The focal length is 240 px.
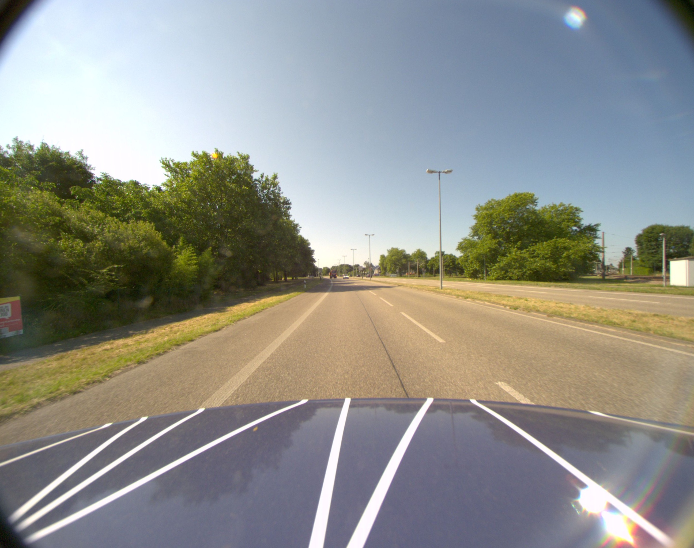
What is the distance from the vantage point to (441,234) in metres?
20.4

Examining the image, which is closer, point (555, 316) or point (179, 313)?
point (555, 316)

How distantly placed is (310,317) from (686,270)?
1249 inches

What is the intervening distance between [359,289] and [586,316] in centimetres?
1789

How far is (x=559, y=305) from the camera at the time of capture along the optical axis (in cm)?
1069

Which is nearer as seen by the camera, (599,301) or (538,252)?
(599,301)

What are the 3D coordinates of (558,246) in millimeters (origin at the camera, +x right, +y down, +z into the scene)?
(34661, -4993, 40208)

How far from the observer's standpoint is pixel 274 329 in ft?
25.1

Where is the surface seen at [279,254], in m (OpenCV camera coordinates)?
(-7.84, -2.53, 27.73)

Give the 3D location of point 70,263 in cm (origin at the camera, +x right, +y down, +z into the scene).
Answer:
(-1148, -53, 1007)

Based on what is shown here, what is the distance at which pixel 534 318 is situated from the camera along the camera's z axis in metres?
7.87

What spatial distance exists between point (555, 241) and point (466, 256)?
13492mm

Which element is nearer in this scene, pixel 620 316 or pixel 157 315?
pixel 620 316

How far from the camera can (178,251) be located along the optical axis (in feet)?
57.2

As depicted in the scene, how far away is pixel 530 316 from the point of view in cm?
804

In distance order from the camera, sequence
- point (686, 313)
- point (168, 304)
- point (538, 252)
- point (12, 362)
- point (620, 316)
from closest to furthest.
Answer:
point (12, 362), point (620, 316), point (686, 313), point (168, 304), point (538, 252)

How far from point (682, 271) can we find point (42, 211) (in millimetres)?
41908

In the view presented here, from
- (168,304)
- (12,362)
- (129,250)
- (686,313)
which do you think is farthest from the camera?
(168,304)

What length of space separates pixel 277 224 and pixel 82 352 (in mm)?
22868

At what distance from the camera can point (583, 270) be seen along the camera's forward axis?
48849 millimetres

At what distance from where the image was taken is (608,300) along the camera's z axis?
13.0 metres

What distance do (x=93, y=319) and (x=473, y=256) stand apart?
1885 inches

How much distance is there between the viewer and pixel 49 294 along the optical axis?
35.5 ft
